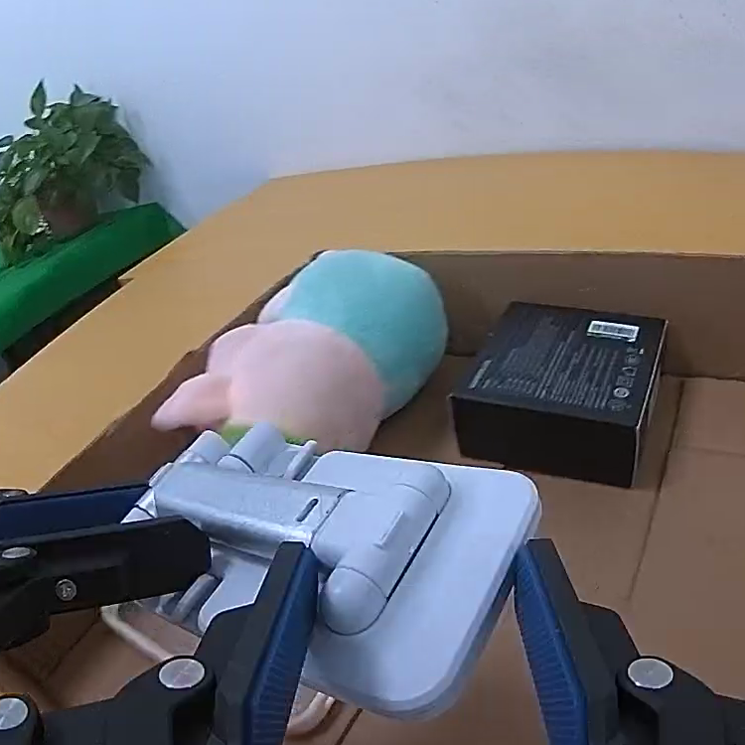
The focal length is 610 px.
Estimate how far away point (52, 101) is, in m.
1.226
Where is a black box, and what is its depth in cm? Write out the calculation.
Pixel: (558, 394)
Edge pixels: (468, 374), (652, 404)
Apparent span = √((652 − 468)² + (404 − 374)²) = 186 px
Physical span ≈ 9.9 cm
Depth = focal length × physical span / apparent span = 610 × 9.9 / 186 = 32.5 cm
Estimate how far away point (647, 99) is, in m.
0.732
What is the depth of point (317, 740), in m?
0.226
